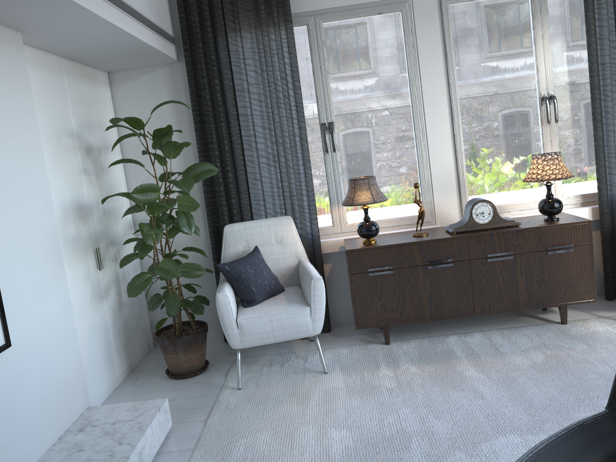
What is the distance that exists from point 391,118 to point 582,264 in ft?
4.71

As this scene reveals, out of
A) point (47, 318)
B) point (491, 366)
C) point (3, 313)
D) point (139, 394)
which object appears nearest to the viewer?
point (3, 313)

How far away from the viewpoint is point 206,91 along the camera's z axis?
3.35m

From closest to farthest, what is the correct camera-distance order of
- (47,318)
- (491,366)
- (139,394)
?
1. (47,318)
2. (491,366)
3. (139,394)

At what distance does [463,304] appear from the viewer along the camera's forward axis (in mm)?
3099

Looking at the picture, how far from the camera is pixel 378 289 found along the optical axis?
3105mm

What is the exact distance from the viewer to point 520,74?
343 centimetres

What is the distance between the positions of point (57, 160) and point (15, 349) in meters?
1.06

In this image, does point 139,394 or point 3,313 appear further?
point 139,394

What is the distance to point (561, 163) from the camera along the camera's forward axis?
3.05m

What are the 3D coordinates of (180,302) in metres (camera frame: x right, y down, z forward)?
(-0.73, 0.53, 3.06)

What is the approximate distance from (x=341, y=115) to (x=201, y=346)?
5.56ft

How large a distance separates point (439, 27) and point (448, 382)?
217 cm

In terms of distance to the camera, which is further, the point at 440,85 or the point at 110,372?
the point at 440,85

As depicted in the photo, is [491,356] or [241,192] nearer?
[491,356]

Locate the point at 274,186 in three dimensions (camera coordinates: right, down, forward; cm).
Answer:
(-21, -15, 339)

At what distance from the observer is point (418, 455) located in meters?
2.03

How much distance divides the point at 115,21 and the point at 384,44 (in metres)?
1.71

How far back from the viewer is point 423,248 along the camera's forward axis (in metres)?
3.07

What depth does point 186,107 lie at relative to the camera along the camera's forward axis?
139 inches

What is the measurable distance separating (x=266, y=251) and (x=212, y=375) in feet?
2.59

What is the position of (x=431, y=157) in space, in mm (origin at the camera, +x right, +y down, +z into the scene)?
(811, -343, 3495)

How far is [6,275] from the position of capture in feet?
6.68
